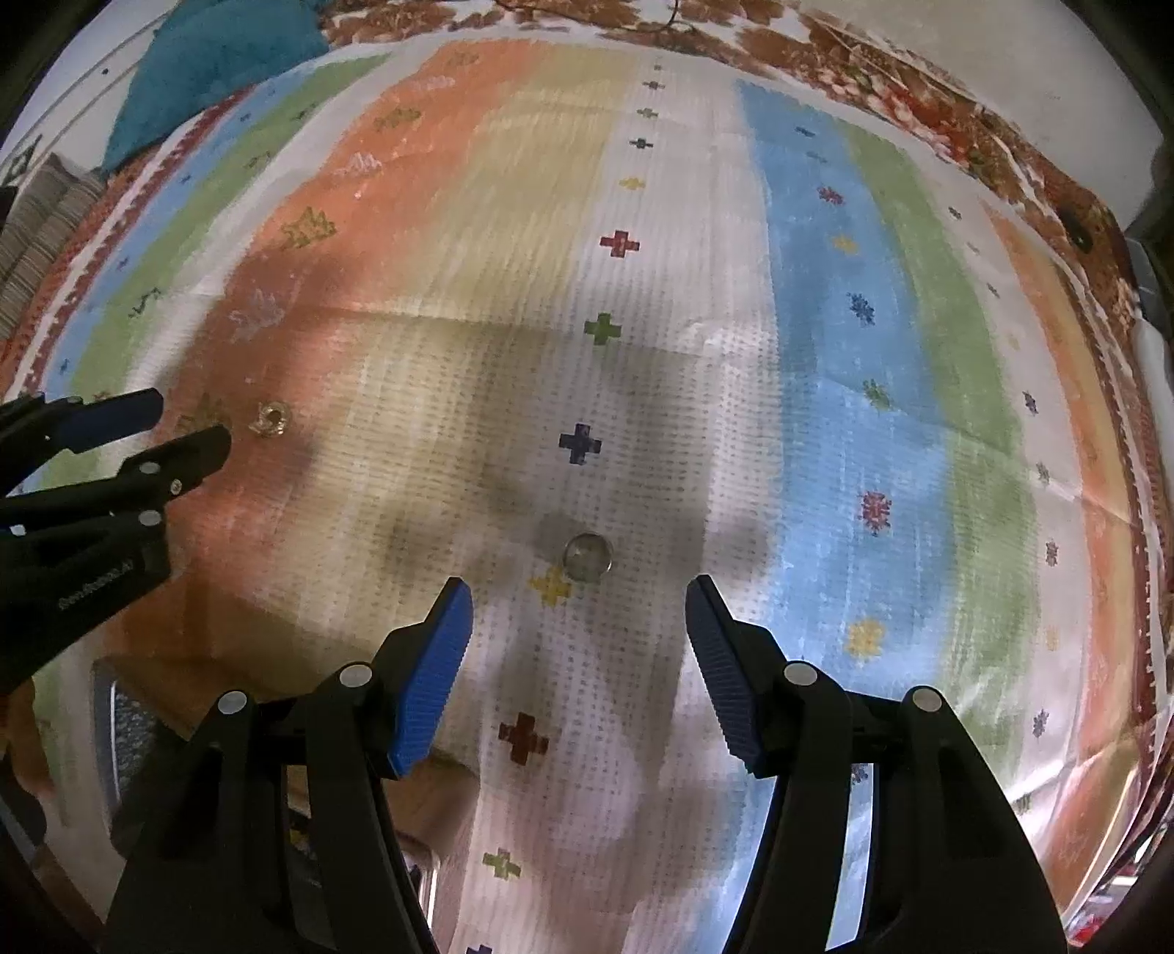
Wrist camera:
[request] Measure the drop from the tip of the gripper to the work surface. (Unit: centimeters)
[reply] I'd estimate 3.2 cm.
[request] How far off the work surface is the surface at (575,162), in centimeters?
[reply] Its height is 0.0 cm.
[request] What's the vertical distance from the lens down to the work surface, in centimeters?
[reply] It's 16.5 cm up.
